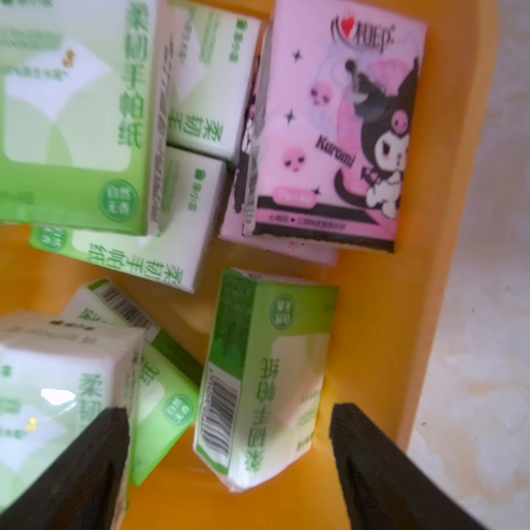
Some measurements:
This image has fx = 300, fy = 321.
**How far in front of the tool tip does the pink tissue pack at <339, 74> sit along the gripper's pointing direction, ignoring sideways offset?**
Approx. 5.0 cm

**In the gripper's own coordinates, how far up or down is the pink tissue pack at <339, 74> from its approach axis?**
Up 9.6 cm

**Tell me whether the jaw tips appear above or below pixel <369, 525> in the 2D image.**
Above

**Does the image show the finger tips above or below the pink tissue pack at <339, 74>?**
Below

